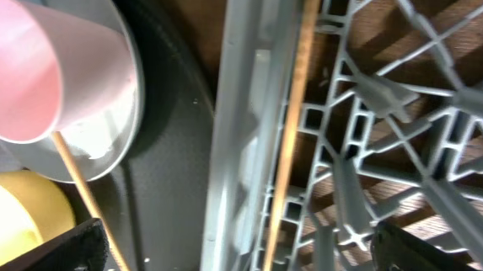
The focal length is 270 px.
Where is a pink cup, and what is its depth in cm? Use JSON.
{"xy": [23, 95], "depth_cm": 17.2}
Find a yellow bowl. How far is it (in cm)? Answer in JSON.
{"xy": [15, 188], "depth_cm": 24.1}
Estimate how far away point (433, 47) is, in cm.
14.4
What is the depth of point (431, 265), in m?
0.064
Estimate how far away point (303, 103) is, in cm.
17.2
